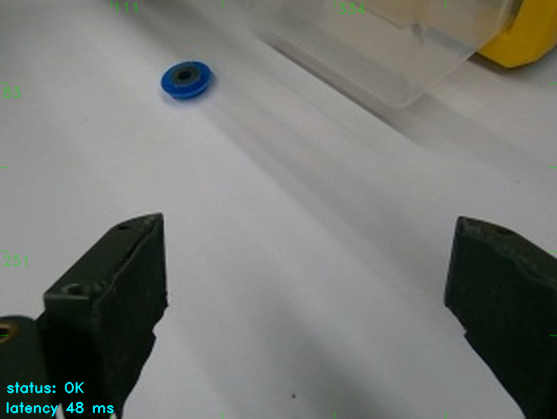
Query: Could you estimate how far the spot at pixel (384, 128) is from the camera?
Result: approx. 21 cm
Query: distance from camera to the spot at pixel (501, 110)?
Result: approx. 21 cm
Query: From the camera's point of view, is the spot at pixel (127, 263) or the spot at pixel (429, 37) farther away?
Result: the spot at pixel (429, 37)
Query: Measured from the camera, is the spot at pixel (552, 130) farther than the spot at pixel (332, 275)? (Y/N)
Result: Y
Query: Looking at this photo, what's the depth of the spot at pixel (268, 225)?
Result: approx. 19 cm
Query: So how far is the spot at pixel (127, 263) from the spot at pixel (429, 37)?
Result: approx. 16 cm
